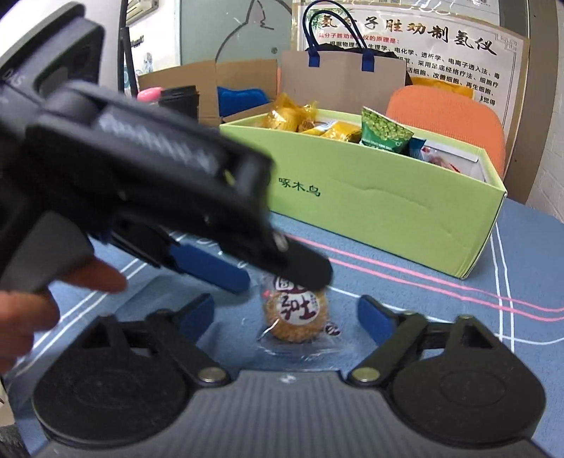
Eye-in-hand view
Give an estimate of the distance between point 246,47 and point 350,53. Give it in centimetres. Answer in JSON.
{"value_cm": 67.8}
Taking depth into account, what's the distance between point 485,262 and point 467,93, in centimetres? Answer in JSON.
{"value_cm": 86.6}
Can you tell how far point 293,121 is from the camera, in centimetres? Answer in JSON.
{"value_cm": 30.2}
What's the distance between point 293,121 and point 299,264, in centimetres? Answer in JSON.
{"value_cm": 25.0}
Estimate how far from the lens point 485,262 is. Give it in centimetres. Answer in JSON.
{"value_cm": 21.5}
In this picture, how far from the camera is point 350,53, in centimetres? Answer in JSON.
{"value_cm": 67.1}
